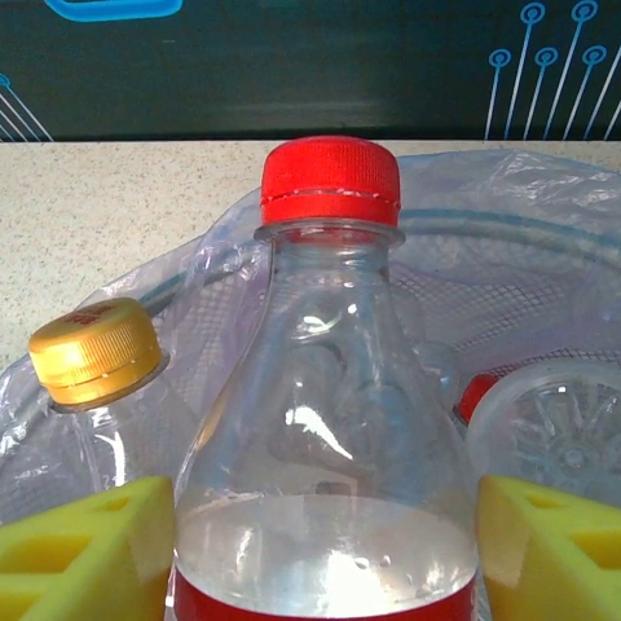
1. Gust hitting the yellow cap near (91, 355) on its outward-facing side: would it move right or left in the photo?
Right.
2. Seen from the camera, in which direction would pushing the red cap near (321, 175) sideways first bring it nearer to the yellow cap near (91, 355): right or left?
Left.
